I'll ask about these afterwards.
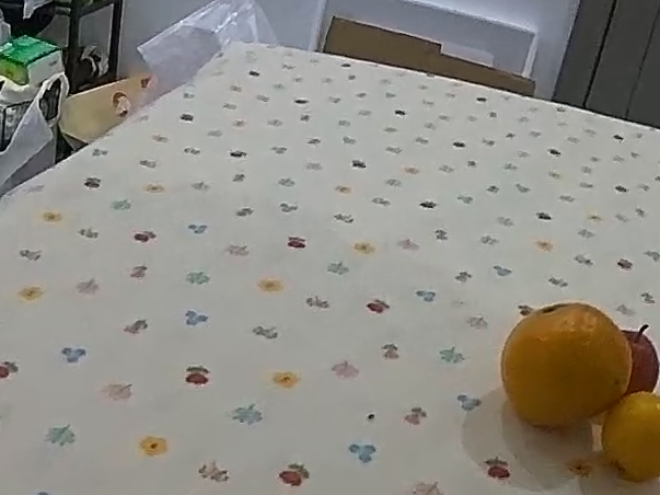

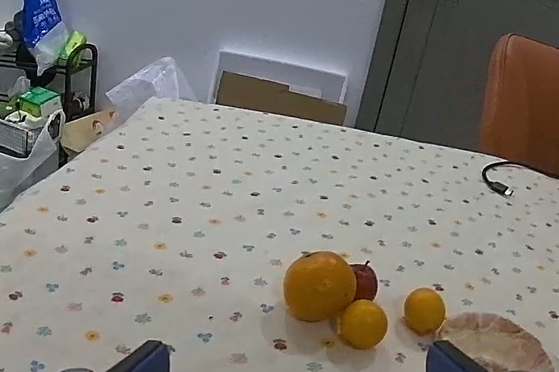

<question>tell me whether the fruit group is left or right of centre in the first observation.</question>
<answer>right</answer>
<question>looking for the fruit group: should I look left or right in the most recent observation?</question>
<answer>right</answer>
